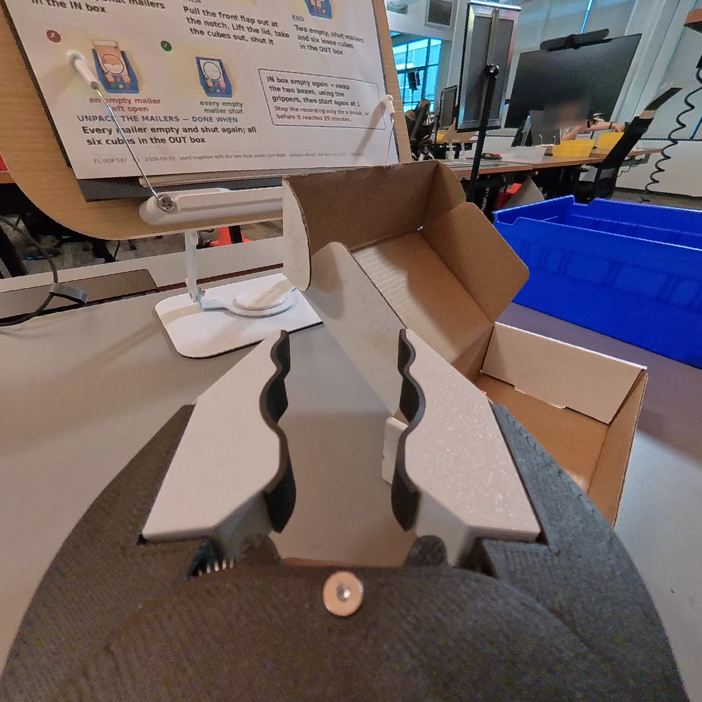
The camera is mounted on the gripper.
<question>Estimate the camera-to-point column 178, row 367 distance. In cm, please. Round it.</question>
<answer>~31 cm</answer>
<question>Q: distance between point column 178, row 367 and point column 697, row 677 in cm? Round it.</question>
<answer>~37 cm</answer>
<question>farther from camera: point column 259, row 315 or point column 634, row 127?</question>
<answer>Point column 634, row 127</answer>
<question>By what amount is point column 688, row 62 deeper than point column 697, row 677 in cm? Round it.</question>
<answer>~476 cm</answer>
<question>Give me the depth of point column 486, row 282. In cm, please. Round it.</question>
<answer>~27 cm</answer>
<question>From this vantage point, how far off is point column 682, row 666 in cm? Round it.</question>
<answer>~13 cm</answer>
